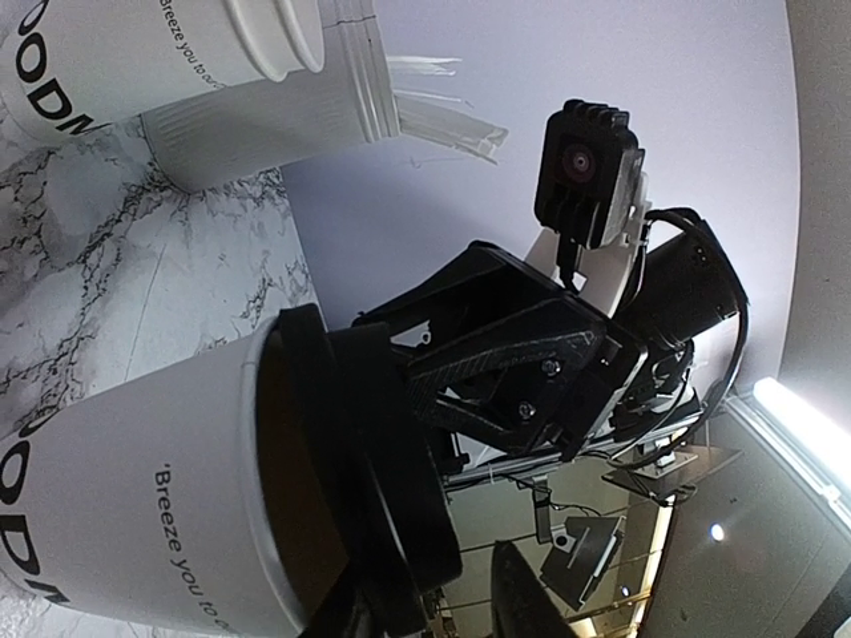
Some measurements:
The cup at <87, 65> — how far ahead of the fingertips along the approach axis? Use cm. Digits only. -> 7.3
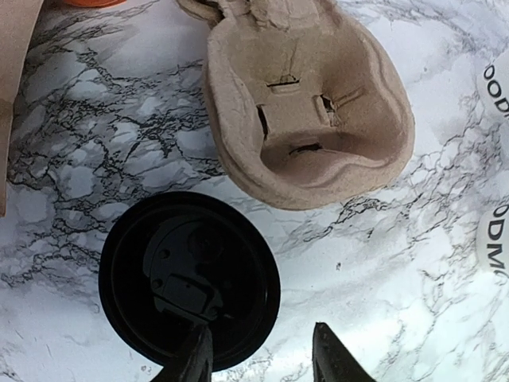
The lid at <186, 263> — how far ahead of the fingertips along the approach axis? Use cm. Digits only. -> 4.7
